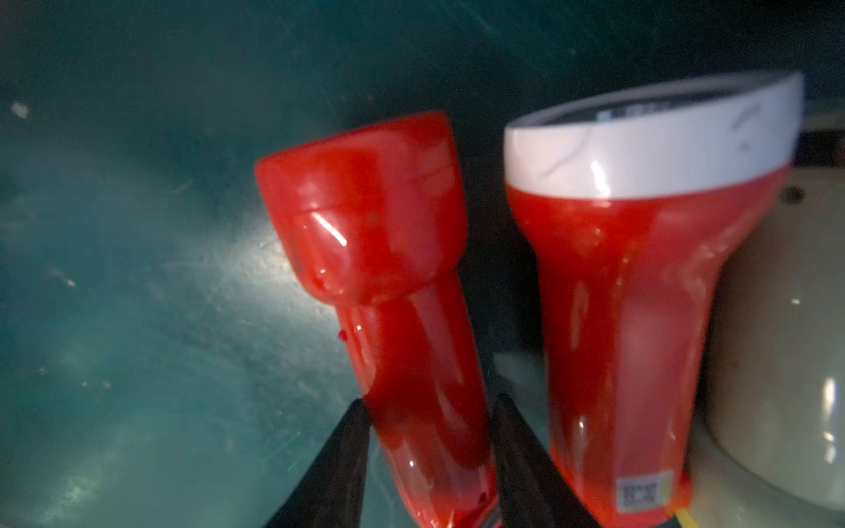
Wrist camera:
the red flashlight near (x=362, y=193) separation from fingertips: 2.9 inches
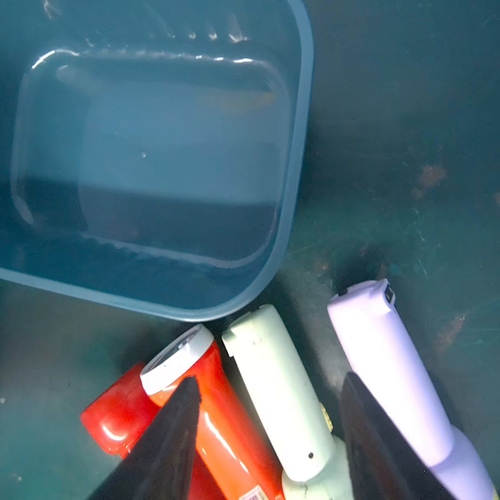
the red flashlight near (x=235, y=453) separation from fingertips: 4.3 inches
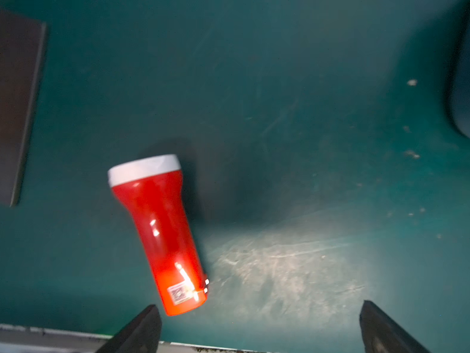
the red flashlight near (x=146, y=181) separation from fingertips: 4.0 inches
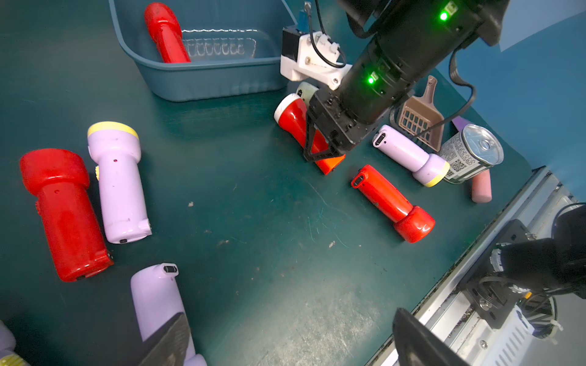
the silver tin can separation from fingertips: 14.3 inches
